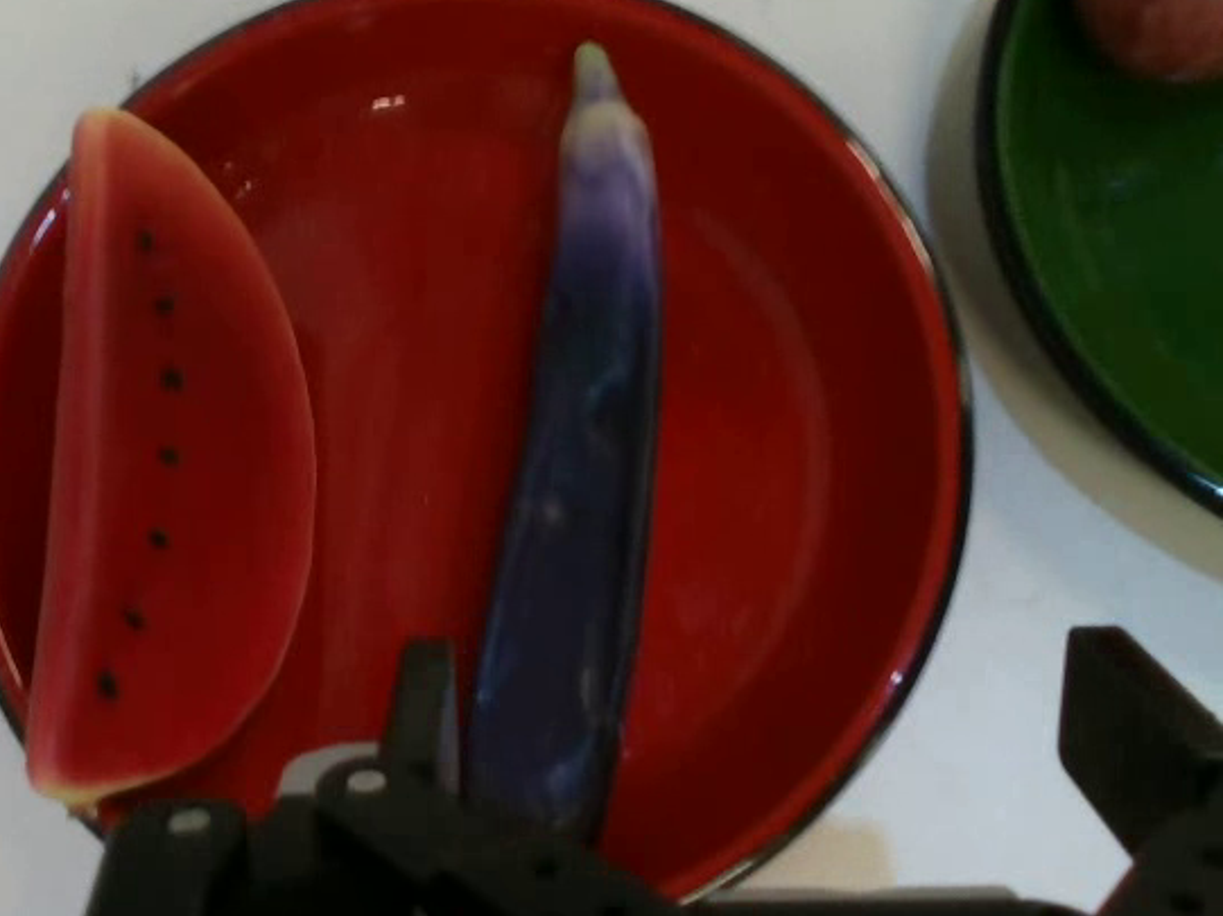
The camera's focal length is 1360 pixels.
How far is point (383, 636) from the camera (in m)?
0.343
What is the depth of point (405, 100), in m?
0.376
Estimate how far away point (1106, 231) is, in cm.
33.9
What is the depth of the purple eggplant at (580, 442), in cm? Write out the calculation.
Physical size ~ 3.0 cm
Endpoints: (526, 433), (653, 454)
Size in the image = sqrt((653 - 526)**2 + (454 - 433)**2) = 129 px
Distance from the camera = focal length * physical size / size in the image = 1360 * 3.0 / 129 = 31.6 cm
